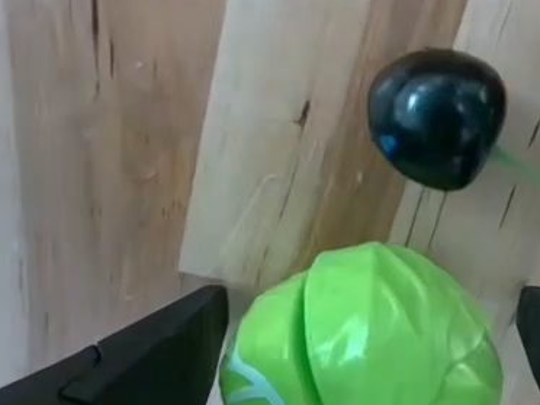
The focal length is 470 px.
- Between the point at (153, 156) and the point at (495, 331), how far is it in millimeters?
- approx. 88 mm
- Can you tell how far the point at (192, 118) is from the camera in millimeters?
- approx. 95 mm
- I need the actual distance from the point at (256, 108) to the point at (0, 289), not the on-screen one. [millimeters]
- approx. 69 mm
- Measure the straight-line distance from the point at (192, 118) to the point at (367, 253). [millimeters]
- approx. 43 mm
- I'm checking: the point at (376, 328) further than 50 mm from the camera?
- yes
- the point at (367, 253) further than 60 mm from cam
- yes
